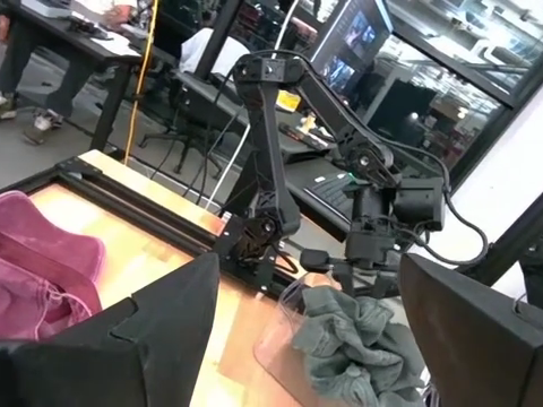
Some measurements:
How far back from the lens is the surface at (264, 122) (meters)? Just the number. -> 0.642
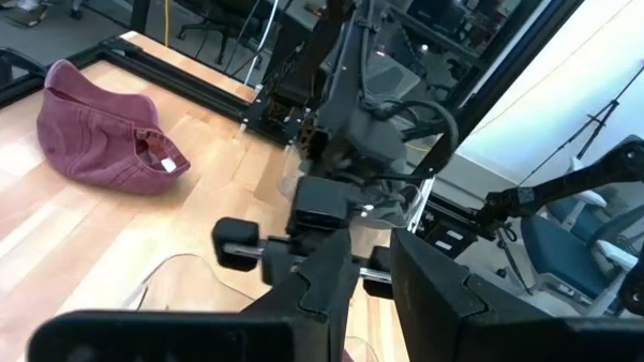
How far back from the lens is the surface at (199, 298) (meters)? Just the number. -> 0.451
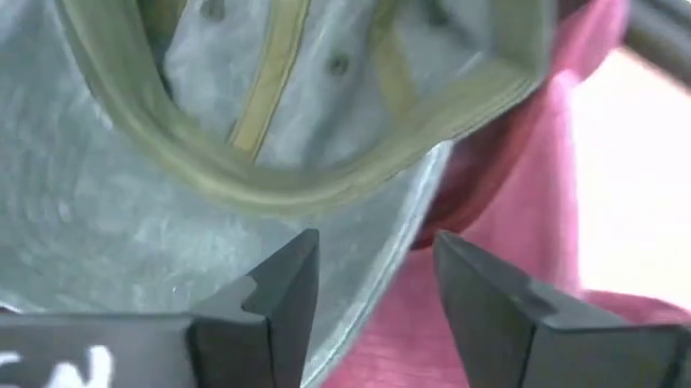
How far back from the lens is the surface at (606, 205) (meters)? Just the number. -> 0.186
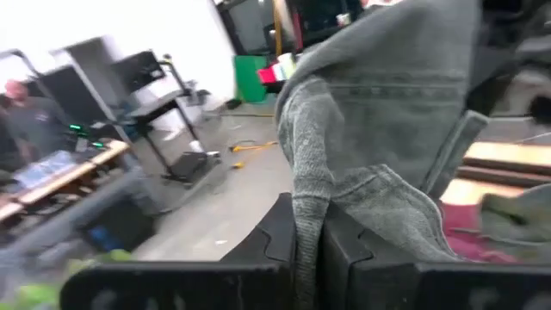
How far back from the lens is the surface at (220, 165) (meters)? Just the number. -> 3.333
